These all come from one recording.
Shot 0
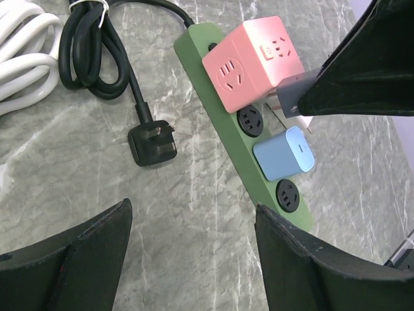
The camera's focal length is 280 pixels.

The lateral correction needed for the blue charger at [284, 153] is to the right.
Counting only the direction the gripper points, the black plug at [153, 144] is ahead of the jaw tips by 86 mm.
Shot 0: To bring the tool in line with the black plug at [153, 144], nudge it left.
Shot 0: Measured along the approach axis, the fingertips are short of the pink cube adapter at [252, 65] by 139 mm.
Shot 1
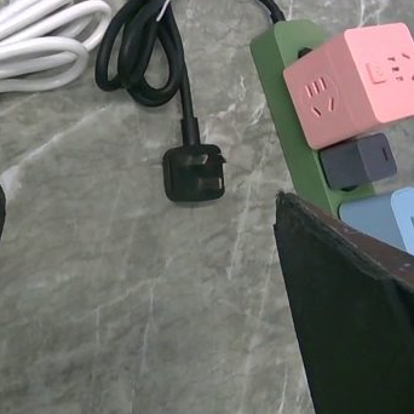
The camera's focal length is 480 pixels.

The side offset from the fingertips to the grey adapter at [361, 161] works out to 130 mm to the right.
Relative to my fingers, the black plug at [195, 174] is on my right.
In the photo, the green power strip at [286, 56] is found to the right of the gripper.
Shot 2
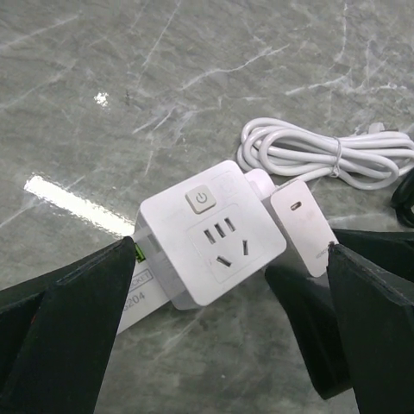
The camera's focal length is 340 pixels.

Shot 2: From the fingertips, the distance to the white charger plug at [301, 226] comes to 62 mm.
